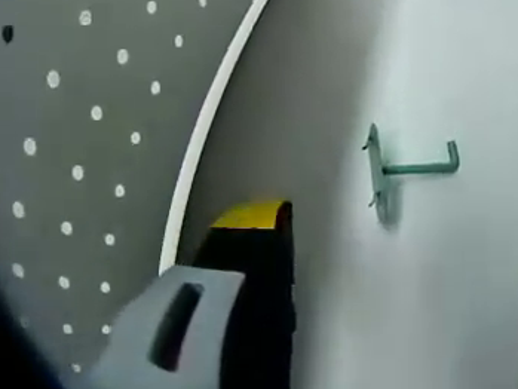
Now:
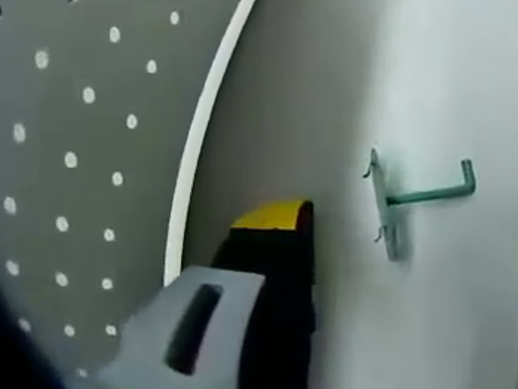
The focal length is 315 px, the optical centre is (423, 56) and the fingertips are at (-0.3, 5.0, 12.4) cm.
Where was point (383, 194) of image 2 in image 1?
[378, 165]
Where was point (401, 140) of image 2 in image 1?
[396, 121]
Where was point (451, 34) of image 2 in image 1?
[446, 37]
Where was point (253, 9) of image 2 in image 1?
[255, 27]
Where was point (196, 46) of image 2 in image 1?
[199, 65]
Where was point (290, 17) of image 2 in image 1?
[291, 32]
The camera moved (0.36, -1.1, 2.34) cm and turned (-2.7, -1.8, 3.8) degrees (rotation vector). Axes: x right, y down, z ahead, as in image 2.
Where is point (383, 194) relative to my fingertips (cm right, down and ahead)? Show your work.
Match in image 1: (378, 165)
Lens distortion: too large to triangulate
Depth ≈ 11.4 cm
Right of the camera ≈ -1.6 cm
Down from the camera ≈ 5.4 cm
From the fingertips = (right, down, depth) − fingertips = (-1.6, 5.4, 11.4) − (-0.3, 5.0, 12.4) = (-1.3, 0.4, -1.0) cm
Between the fingers? yes
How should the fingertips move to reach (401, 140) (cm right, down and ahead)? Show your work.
Match in image 1: (396, 121)
Lens distortion: small
With the camera's turn undone = (396, 121) rotated by (2.7, 1.8, -3.8) degrees = (410, 107)
Shift in y = 107 − 140 = -33 px
Pixels from centre = 107 − 56 = 51 px
Depth = (focal length × move down − pixels from centre × move ahead) / shift = (315 × (-1.1) − 51 × 2.34) / (-33) = (-346.5 − 119.34) / (-33) = -465.84 / (-33) = 14.1 cm
Right of the camera = (x − centre x) × depth / focal length = (401 − 423) × 14.1 / 315 = -1.0 cm
Down from the camera = (y − centre y) × depth / focal length = (140 − 56) × 14.1 / 315 = 3.8 cm
From the fingertips = (right, down, depth) − fingertips = (-1.0, 3.8, 14.1) − (-0.3, 5.0, 12.4) = (-0.7, -1.2, 1.7) cm
Between the fingers? no
